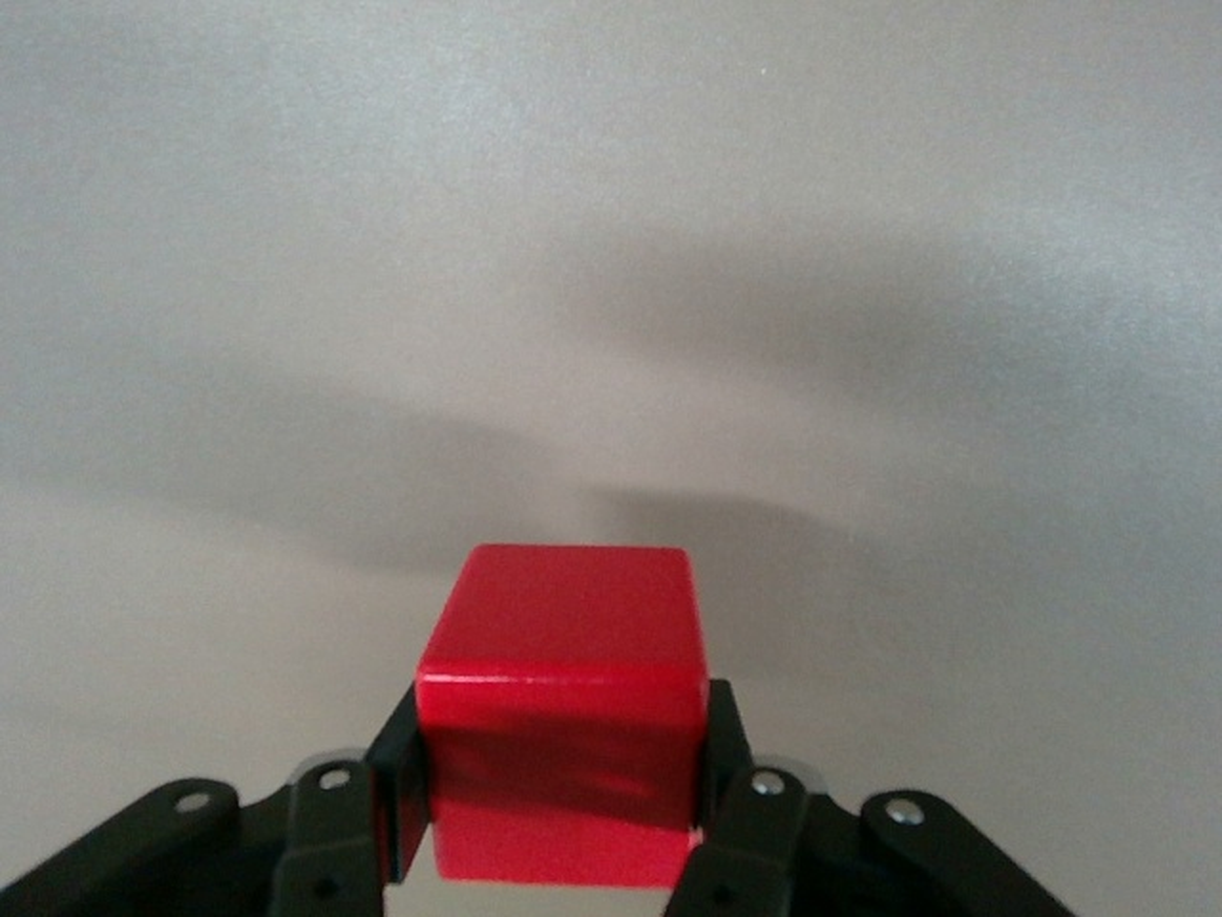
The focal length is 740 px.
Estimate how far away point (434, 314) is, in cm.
22.0
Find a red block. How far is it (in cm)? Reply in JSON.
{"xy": [562, 677], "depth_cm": 12.2}
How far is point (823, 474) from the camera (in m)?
0.225
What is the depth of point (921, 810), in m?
0.106
